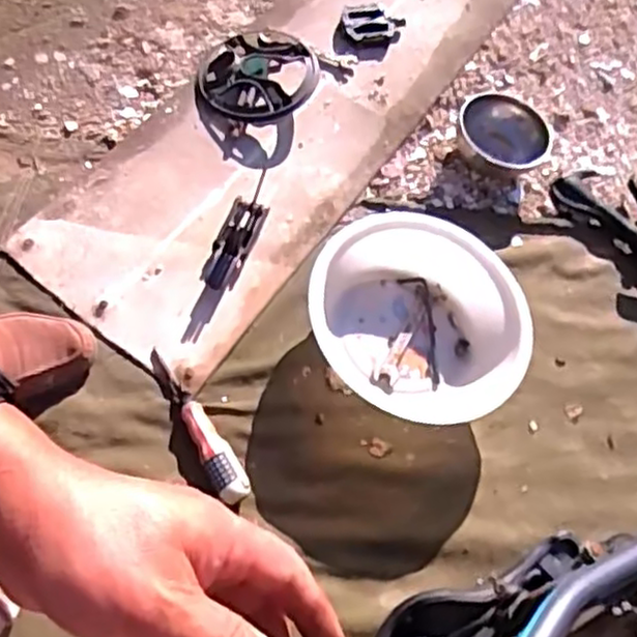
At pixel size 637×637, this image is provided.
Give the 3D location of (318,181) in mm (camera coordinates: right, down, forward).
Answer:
(-1, -190, 992)

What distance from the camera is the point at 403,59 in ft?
3.531

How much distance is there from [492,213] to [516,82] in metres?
0.236

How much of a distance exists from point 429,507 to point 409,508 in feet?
0.070

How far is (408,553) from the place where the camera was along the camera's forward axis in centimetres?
81.2

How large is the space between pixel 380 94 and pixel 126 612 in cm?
91.5

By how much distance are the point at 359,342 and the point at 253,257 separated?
6.59 inches

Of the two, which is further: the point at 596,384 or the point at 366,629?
the point at 596,384

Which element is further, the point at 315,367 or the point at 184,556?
the point at 315,367

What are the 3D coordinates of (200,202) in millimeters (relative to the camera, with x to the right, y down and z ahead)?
(-156, -154, 932)

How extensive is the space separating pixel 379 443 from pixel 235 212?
1.076ft

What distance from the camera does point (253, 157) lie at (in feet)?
3.240

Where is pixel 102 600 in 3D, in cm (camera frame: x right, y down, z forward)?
(-8.2, 10.5, 27.5)

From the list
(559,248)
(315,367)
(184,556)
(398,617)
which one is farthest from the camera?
(559,248)

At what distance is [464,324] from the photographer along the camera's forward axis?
92.4 cm

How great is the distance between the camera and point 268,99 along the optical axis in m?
0.992

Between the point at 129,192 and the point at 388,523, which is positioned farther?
the point at 129,192

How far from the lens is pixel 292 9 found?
3.609 feet

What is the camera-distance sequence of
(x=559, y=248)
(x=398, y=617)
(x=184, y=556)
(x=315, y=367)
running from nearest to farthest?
(x=184, y=556) < (x=398, y=617) < (x=315, y=367) < (x=559, y=248)

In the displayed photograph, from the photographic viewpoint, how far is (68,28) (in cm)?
104.8

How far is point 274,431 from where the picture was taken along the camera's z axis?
0.838 m

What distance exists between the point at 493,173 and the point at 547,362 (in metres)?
0.275

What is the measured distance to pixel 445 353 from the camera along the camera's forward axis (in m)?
0.905
